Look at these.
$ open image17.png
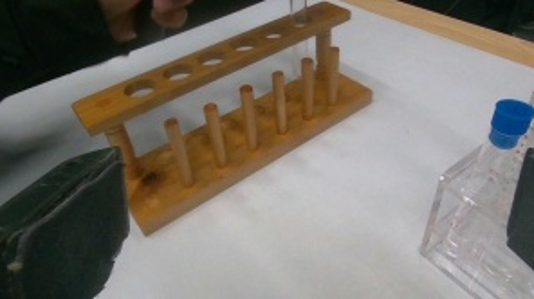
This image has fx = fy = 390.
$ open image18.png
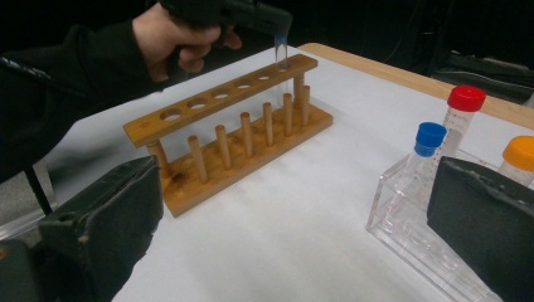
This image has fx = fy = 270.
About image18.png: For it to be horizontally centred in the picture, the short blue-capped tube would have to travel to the left.
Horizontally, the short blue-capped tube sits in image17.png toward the right.
